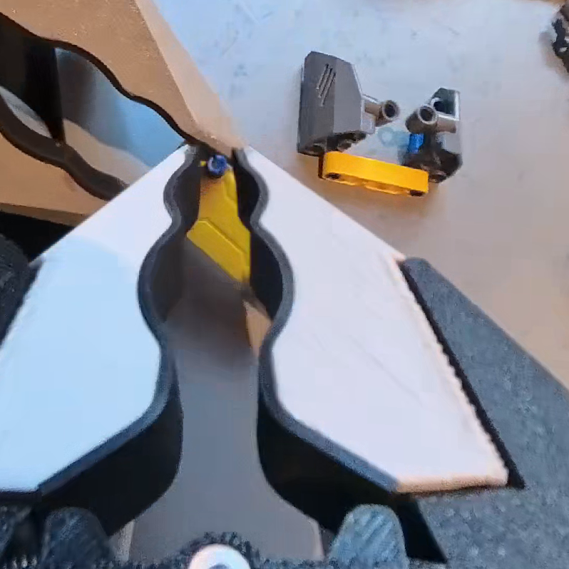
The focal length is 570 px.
**Question:** Compare the depth of point 71,508 and point 284,27; which is closer to the camera?
[A] point 71,508 [B] point 284,27
**Answer:** A

**Question:** i need the depth for point 74,109
[A] 7 inches [B] 3 inches
**Answer:** A

**Question:** Let me know the depth of point 50,331.
[A] 25 inches [B] 3 inches [C] 13 inches [D] 6 inches
**Answer:** B

**Question:** So is point 388,268 further from the camera than 6 inches, would you say?
[A] No [B] Yes
**Answer:** A

**Question:** If I'm looking through this camera, how far away is point 214,214?
[A] 4 inches [B] 6 inches
**Answer:** B

